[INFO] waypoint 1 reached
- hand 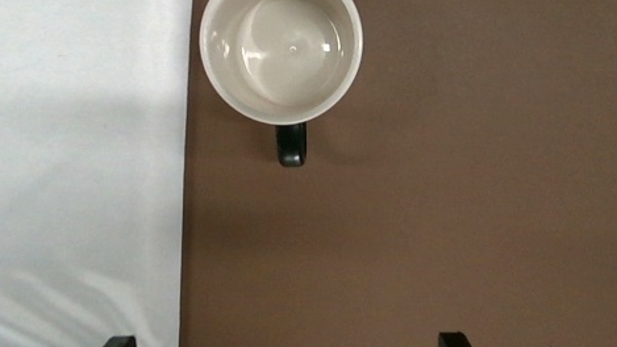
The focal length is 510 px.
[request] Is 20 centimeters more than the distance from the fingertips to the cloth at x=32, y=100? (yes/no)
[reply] No
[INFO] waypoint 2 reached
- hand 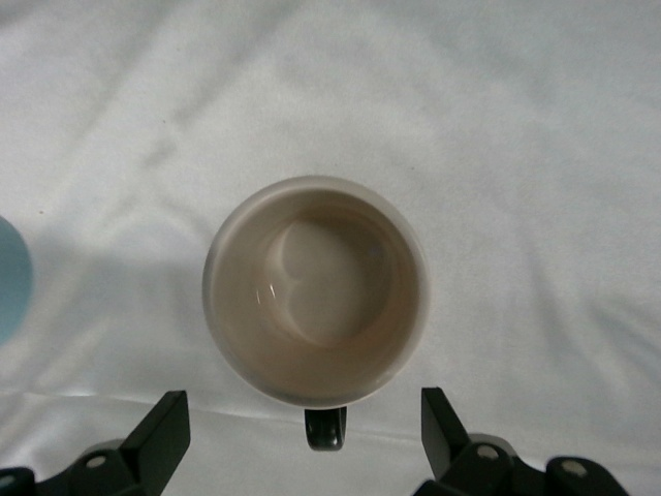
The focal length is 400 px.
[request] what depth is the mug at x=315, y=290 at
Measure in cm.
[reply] Depth: 25 centimeters.
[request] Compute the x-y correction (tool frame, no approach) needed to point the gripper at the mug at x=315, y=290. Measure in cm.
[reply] You'd go 0 centimeters to the right and 2 centimeters up.
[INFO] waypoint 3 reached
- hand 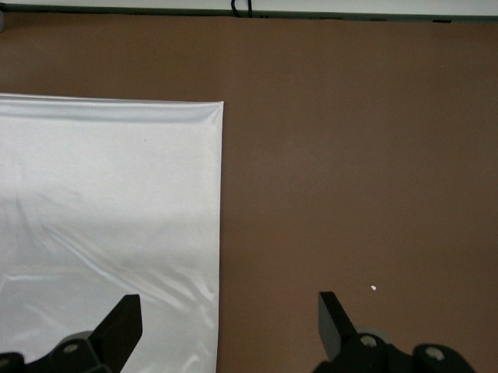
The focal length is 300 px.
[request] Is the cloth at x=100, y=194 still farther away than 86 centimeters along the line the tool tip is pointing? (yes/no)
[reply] No
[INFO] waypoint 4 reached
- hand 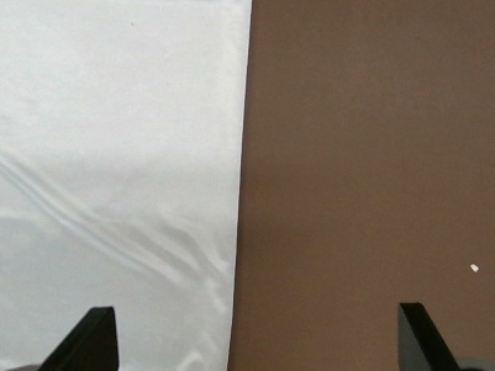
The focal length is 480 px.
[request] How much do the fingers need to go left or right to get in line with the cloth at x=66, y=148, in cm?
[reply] Best guess: 23 centimeters to the left.
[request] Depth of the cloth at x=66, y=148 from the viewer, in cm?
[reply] I'd say 53 centimeters.
